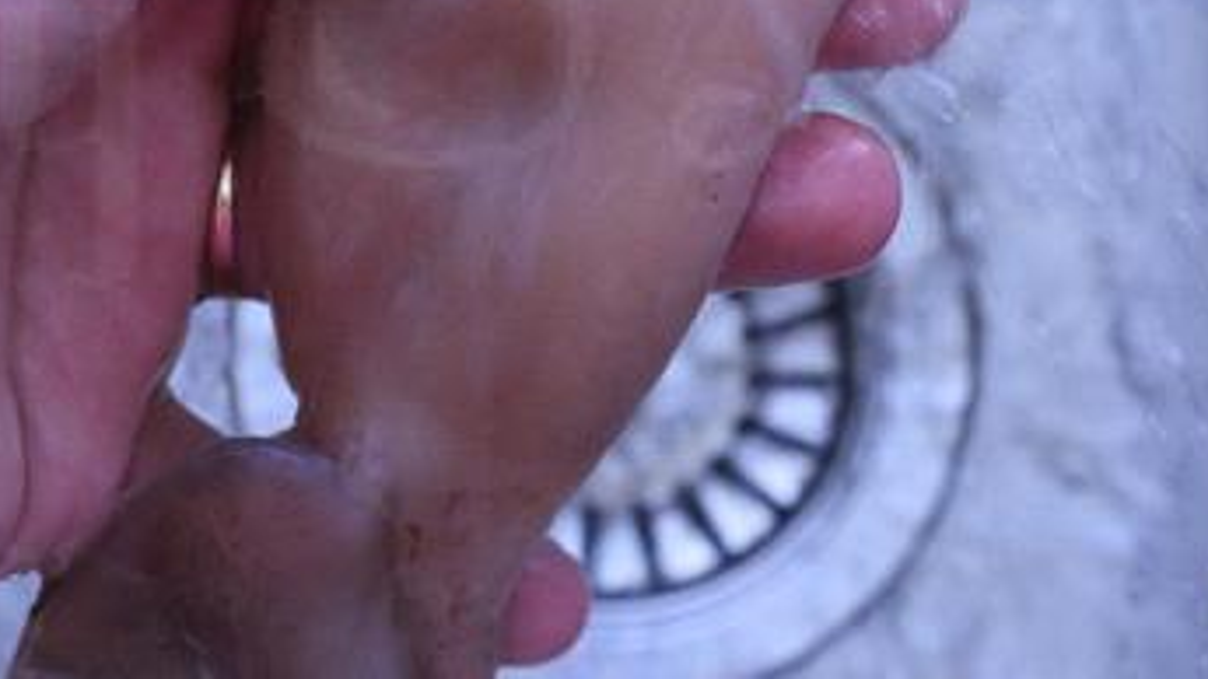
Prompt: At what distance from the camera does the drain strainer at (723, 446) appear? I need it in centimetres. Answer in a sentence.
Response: That's 54.1 cm.

